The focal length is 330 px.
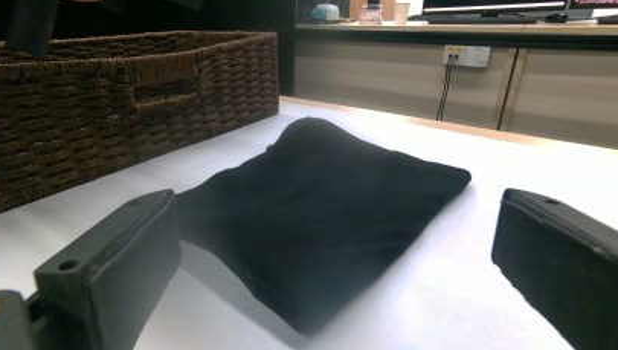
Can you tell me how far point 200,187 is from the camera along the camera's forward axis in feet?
1.00

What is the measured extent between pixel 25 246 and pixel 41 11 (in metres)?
0.17

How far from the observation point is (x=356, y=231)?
244 millimetres

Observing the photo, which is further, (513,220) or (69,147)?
(69,147)

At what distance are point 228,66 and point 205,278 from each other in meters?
0.31

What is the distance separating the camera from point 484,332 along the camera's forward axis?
0.17 m

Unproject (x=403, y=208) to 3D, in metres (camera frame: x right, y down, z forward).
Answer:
(0.076, 0.027, 0.267)

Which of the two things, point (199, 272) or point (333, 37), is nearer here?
point (199, 272)

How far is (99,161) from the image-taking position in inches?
13.68

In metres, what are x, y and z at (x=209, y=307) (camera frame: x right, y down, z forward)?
(-0.058, 0.078, 0.192)

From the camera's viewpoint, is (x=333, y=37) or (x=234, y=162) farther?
(x=333, y=37)

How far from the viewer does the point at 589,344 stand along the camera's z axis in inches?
2.50

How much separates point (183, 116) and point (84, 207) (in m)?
0.16

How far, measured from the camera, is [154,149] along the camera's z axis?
39.0 cm

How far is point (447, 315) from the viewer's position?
183 mm

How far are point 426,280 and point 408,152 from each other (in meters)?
0.20

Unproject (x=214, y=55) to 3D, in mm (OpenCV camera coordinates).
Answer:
(-119, -149, 415)

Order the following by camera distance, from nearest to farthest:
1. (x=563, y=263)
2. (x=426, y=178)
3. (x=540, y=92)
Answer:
(x=563, y=263), (x=426, y=178), (x=540, y=92)

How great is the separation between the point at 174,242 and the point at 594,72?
1524mm

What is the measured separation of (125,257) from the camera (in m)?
0.06

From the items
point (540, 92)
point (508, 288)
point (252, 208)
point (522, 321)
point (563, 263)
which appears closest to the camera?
point (563, 263)

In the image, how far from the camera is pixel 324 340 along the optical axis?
172 millimetres

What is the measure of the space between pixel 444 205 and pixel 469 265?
7.2 centimetres
